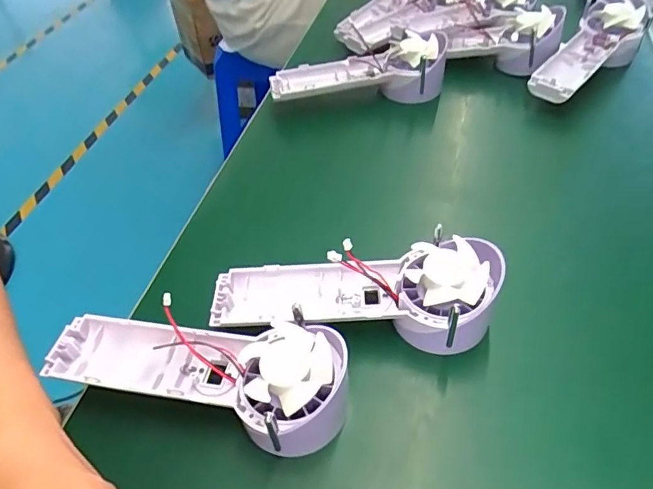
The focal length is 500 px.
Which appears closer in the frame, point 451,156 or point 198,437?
point 198,437

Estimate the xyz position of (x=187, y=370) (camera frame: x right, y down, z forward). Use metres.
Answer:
(-0.080, 0.072, 0.289)

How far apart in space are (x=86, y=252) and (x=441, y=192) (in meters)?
2.238

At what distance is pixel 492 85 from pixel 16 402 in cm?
47.5

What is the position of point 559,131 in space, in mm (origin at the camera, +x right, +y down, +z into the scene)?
(201, -98, 429)

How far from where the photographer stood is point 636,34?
0.511 m

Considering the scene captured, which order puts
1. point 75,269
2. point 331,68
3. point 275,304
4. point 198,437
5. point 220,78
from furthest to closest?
point 75,269 → point 220,78 → point 331,68 → point 275,304 → point 198,437

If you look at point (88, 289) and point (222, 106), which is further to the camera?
point (88, 289)

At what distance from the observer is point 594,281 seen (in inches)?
13.16

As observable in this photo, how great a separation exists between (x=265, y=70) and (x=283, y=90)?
0.651 metres

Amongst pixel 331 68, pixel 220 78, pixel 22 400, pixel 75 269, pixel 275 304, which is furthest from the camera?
pixel 75 269

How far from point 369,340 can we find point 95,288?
2283mm

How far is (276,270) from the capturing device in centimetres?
32.3

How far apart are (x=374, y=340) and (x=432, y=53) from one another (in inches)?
11.05

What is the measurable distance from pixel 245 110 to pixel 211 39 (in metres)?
0.320

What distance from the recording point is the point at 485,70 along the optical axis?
507mm

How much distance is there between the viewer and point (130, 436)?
0.961ft

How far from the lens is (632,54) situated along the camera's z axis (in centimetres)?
52.7

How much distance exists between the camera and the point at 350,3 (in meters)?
0.711

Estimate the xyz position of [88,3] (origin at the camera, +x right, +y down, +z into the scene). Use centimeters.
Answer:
(-108.2, -109.5, 227.0)

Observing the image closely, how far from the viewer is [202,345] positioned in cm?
28.8

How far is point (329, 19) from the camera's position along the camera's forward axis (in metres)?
0.807

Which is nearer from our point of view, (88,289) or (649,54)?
(649,54)
